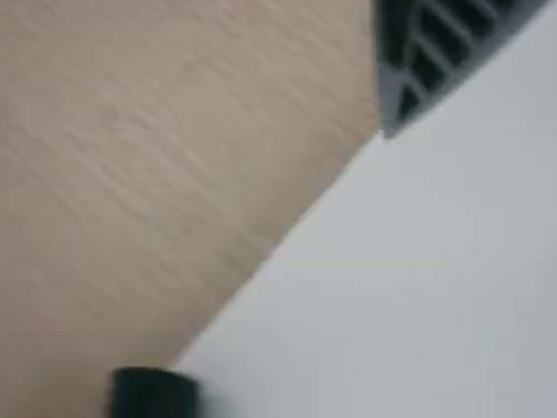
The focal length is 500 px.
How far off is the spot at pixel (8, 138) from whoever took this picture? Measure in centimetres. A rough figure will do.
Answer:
roughly 17 cm
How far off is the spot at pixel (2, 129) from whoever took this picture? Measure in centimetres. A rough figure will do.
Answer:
roughly 16 cm
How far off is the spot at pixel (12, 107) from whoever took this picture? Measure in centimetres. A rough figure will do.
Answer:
roughly 16 cm
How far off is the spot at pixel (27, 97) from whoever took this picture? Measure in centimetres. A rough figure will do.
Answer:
roughly 16 cm
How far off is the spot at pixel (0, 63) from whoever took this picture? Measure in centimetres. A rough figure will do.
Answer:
roughly 16 cm
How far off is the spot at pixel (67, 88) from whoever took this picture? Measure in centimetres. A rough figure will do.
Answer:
roughly 17 cm
